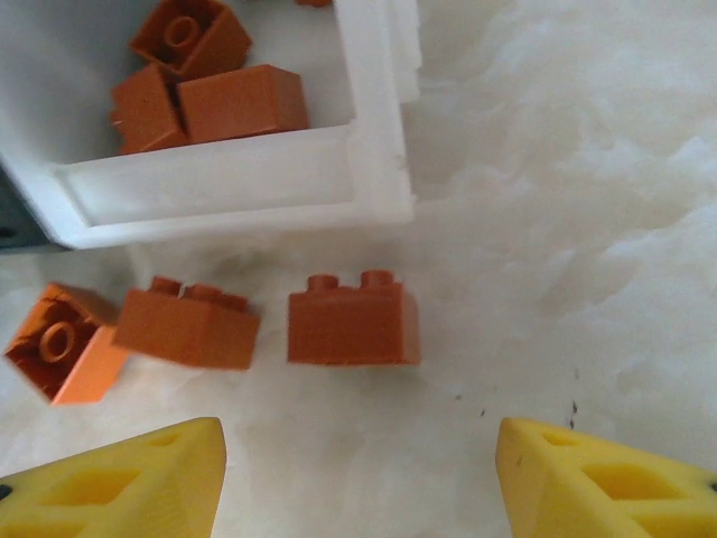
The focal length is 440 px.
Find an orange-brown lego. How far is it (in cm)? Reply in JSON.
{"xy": [342, 325], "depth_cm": 11.5}
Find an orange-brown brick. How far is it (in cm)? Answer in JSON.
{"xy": [203, 327], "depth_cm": 12.7}
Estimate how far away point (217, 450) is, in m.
0.089
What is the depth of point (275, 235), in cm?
16.3
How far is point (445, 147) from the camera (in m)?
0.152
